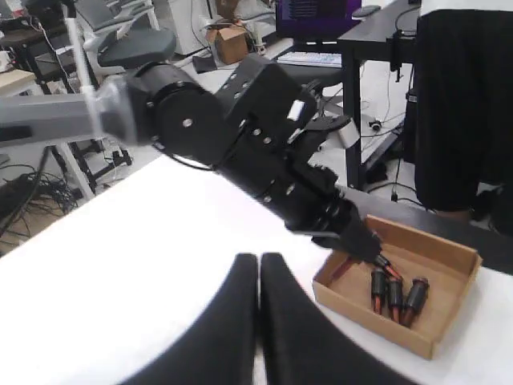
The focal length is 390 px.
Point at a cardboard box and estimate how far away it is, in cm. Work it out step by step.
Pixel: (228, 39)
Endpoints: (225, 27), (232, 63)
Size in the image = √((232 - 225)² + (63 - 27)²) = 37 px
True size ≈ 31.0 cm
Depth = focal length × true size / size in the image = 390 × 31.0 / 37 = 326.8 cm
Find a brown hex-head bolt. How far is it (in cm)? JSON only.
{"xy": [418, 294], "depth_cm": 50.8}
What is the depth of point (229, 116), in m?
0.331
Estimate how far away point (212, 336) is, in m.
0.075
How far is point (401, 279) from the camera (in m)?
0.538
